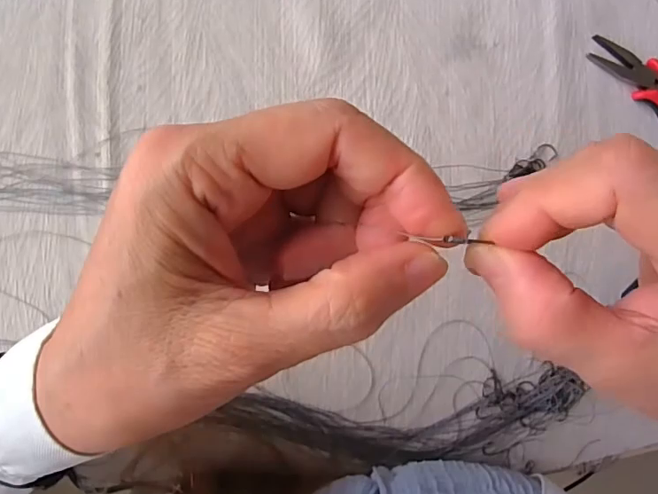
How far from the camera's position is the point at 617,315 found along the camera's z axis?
12.2cm

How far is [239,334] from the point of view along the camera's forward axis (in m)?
0.116

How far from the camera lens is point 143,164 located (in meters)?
0.114

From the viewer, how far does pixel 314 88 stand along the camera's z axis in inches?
10.05

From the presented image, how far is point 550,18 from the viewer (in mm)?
249

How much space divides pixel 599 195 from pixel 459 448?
0.223 metres

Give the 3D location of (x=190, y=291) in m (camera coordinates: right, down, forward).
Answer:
(-0.031, 0.010, 0.119)

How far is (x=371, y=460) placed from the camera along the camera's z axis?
0.287 m

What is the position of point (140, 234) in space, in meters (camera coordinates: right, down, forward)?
(-0.041, -0.002, 0.113)

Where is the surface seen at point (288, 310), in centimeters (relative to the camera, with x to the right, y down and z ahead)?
(-0.9, 1.4, 11.8)

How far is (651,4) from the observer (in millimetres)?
249

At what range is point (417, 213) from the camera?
12.3 centimetres

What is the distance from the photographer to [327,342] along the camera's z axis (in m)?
0.118
